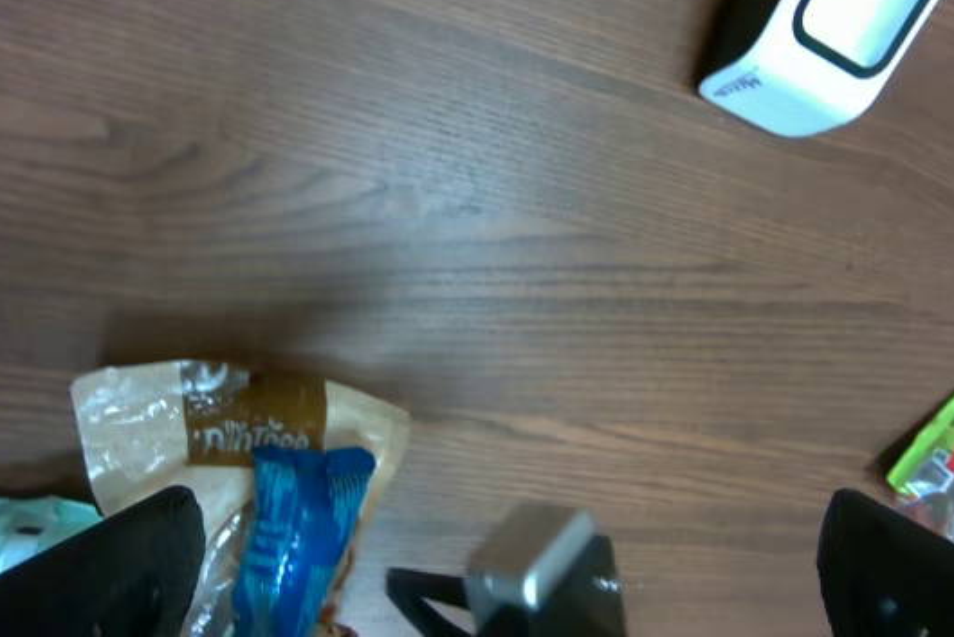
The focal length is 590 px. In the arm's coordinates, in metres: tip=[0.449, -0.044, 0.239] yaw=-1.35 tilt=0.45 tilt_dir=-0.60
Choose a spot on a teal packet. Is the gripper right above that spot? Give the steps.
Teal packet: at (0, 529)
Spot straight below the gripper: (353, 309)
Error right in the image ≈ -0.159 m
Error up in the image ≈ -0.089 m
Image right, in the arm's axes = (cos(yaw), sin(yaw)) = (cos(-1.35), sin(-1.35)) = (0.219, -0.976)
Image up, in the arm's axes = (-sin(yaw), cos(yaw)) = (0.976, 0.219)
Move = error right * image right + error up * image up = -0.159 * (0.219, -0.976) + (-0.089) * (0.976, 0.219) = (-0.122, 0.136) m
Goal = tip + move = (0.449, -0.044) + (-0.122, 0.136) = (0.327, 0.092) m
Distance to move = sqrt((-0.122)^2 + 0.136^2) = 0.183 m
Lined up (within 0.02 m)? 0.183 >= 0.02, so no
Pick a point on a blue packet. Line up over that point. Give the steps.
Blue packet: at (309, 482)
Spot straight below the gripper: (353, 309)
Error right in the image ≈ -0.028 m
Error up in the image ≈ -0.073 m
Image right, in the arm's axes = (cos(yaw), sin(yaw)) = (cos(-1.35), sin(-1.35)) = (0.219, -0.976)
Image up, in the arm's axes = (-sin(yaw), cos(yaw)) = (0.976, 0.219)
Move = error right * image right + error up * image up = -0.028 * (0.219, -0.976) + (-0.073) * (0.976, 0.219) = (-0.077, 0.011) m
Goal = tip + move = (0.449, -0.044) + (-0.077, 0.011) = (0.372, -0.033) m
Distance to move = sqrt((-0.077)^2 + 0.011^2) = 0.078 m
Lined up to begin with (within 0.02 m)? 0.078 >= 0.02, so no
